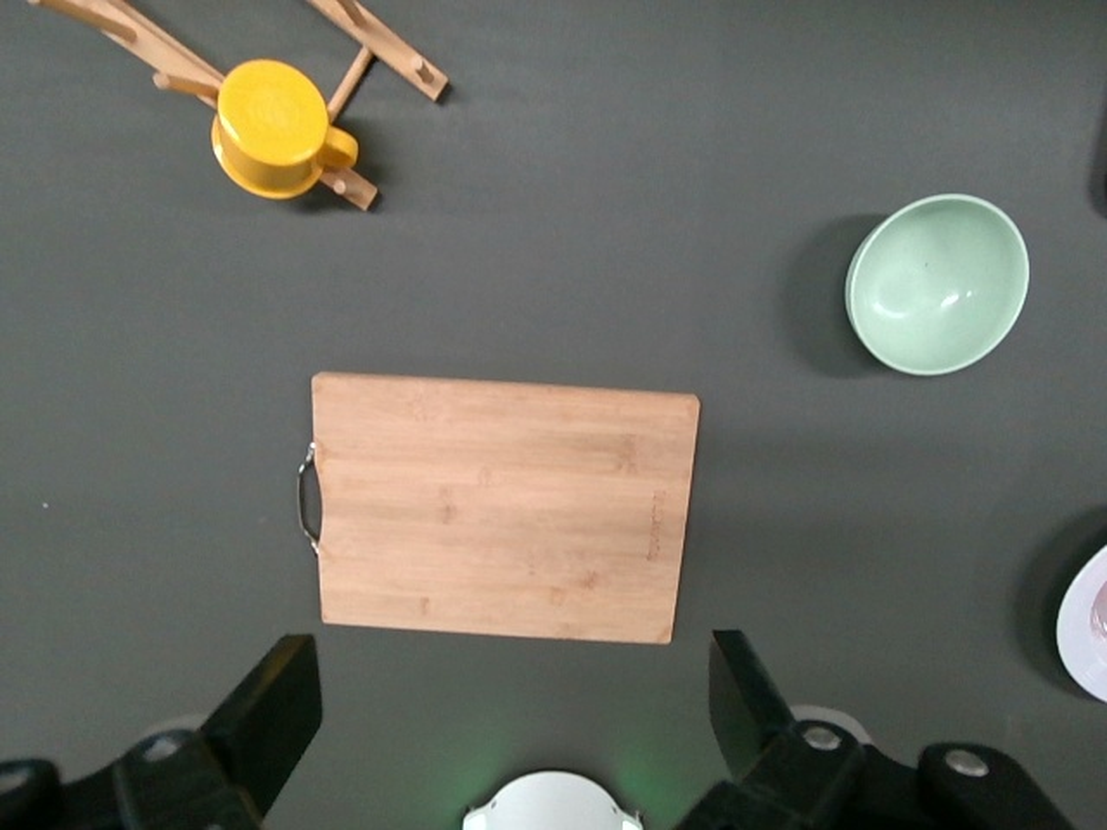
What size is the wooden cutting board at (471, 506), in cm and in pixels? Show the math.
Real size ≈ 32.7 cm
Edges: (322, 497), (686, 520)
Size in the image = √((686 - 322)² + (520 - 497)²) = 365 px
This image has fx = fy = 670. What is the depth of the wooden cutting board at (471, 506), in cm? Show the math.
Depth = focal length × real size / size in the image = 670 × 32.7 / 365 = 60.0 cm
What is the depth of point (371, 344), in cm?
57.4
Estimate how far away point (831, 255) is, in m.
0.55
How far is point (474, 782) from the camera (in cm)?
69.1
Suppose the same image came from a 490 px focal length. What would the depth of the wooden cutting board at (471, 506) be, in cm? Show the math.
Depth = focal length × real size / size in the image = 490 × 32.7 / 365 = 43.9 cm
